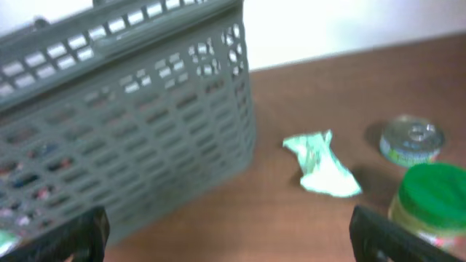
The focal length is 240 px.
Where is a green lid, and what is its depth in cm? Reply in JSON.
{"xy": [432, 188], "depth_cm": 23.6}
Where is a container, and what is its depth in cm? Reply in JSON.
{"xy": [413, 138], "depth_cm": 33.9}
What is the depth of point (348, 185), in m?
0.325
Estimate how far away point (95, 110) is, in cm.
22.4
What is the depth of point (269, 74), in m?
0.612
